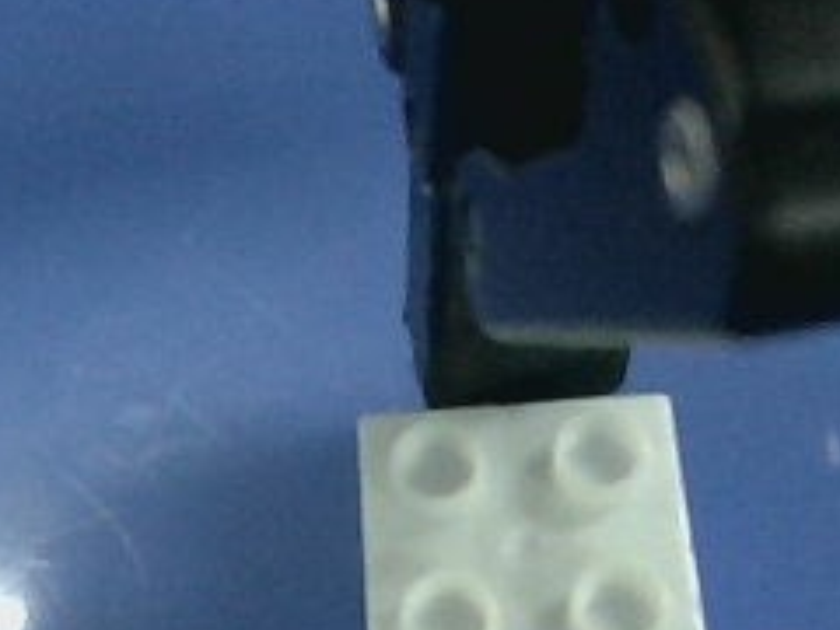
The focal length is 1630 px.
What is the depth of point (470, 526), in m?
0.160
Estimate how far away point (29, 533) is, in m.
0.188
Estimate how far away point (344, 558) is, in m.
0.182
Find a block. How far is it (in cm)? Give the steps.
Pixel: (530, 575)
Opposite edges: (365, 588), (694, 571)
Size in the image = sqrt((694 - 365)^2 + (588 - 571)^2) = 329 px
Real size: about 3.1 cm
Distance = focal length * real size / size in the image = 1630 * 3.1 / 329 = 15.4 cm
